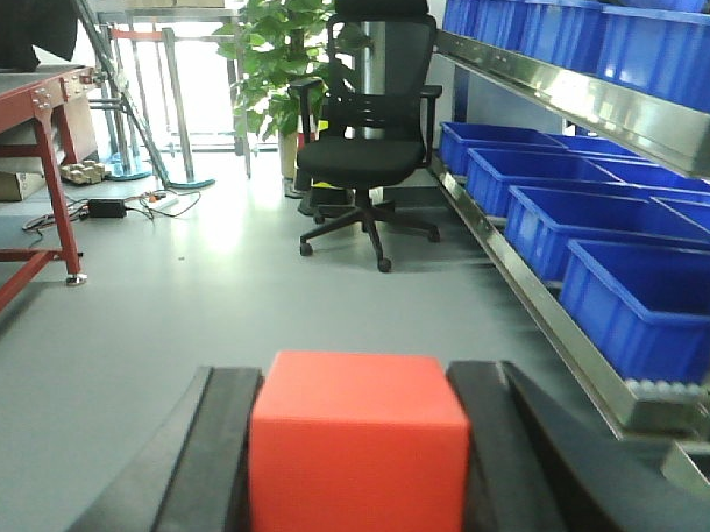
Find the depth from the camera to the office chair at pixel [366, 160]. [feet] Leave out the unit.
7.4
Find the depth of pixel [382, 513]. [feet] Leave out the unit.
0.3
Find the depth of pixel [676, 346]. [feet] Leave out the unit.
3.7
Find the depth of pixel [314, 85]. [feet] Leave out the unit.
8.1
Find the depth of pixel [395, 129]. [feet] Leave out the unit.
8.5
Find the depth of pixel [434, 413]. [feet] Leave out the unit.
0.3
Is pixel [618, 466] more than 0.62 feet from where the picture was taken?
no
